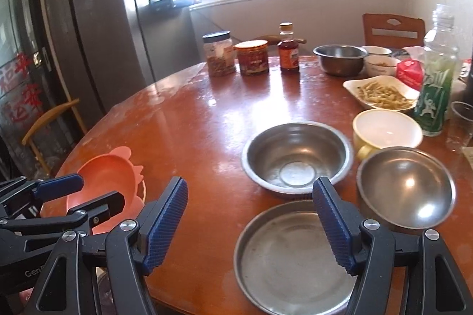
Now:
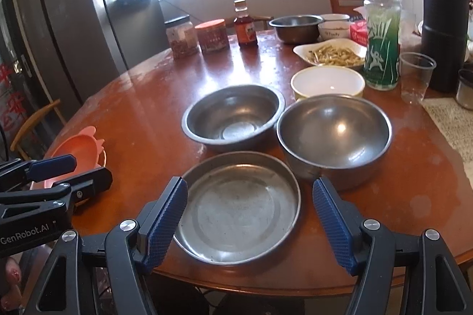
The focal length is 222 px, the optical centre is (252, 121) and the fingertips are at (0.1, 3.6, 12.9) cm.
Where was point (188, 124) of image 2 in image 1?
[249, 162]
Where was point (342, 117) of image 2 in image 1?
[412, 172]
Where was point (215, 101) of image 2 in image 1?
[276, 137]
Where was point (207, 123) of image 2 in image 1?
[266, 160]
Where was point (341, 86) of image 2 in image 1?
[398, 132]
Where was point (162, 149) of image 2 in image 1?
[209, 183]
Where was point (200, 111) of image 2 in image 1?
[260, 147]
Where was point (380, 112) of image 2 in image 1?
[445, 170]
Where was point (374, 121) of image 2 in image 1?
[439, 178]
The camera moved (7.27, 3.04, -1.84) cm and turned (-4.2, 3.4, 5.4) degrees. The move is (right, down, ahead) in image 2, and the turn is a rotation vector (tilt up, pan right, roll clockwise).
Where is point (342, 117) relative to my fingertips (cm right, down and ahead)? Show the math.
Same point in image 1: (412, 172)
Lens distortion: too large to triangulate
Estimated depth ~ 24.3 cm
Right of the camera ~ 10.5 cm
Down from the camera ~ -0.5 cm
From the fingertips = (right, down, depth) - fingertips = (10.5, -0.5, 24.3) - (0.1, 3.6, 12.9) = (10.4, -4.1, 11.4) cm
If I closed now, would that point be between the fingertips? no
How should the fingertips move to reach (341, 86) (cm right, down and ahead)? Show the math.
Same point in image 1: (398, 132)
Lens distortion: too large to triangulate
Estimated depth ~ 33.5 cm
Right of the camera ~ 14.3 cm
Down from the camera ~ -5.8 cm
From the fingertips = (right, down, depth) - fingertips = (14.3, -5.8, 33.5) - (0.1, 3.6, 12.9) = (14.2, -9.4, 20.6) cm
If I closed now, would that point be between the fingertips? no
